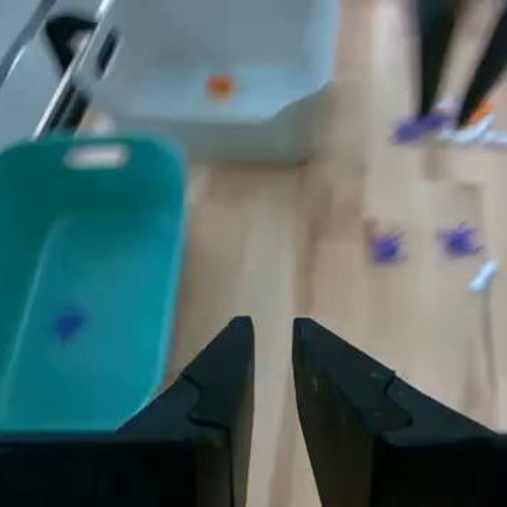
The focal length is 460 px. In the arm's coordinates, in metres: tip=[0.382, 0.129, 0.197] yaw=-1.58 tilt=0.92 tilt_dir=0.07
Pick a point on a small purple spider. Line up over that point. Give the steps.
Small purple spider: at (458, 237)
Where the gripper would land: (288, 465)
Gap right in the image ≈ 0.138 m
Gap up in the image ≈ 0.153 m
Image right, in the arm's axes = (cos(yaw), sin(yaw)) = (cos(-1.58), sin(-1.58)) = (-0.009, -1.000)
Image up, in the arm's axes = (-sin(yaw), cos(yaw)) = (1.000, -0.009)
Move = gap right × image right + gap up × image up = 0.138 × (-0.009, -1.000) + 0.153 × (1.000, -0.009) = (0.152, -0.139) m
Goal = tip + move = (0.382, 0.129) + (0.152, -0.139) = (0.534, -0.010) m
Length of the move = √(0.152² + (-0.139)²) = 0.206 m
Lined up before moving (within 0.02 m)? 0.206 ≥ 0.02, so no
